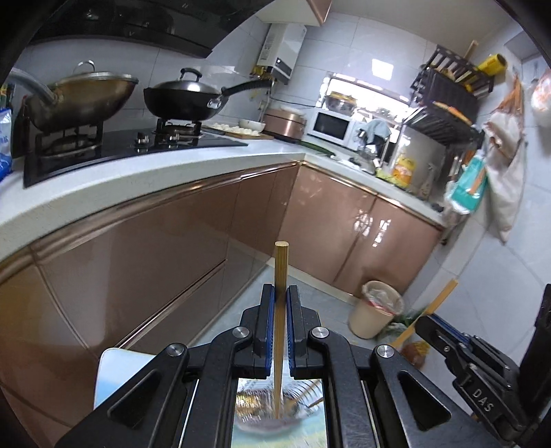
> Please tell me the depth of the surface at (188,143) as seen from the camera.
approx. 50.0 centimeters
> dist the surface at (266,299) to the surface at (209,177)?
approx. 43.4 centimeters
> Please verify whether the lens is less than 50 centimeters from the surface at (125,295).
yes
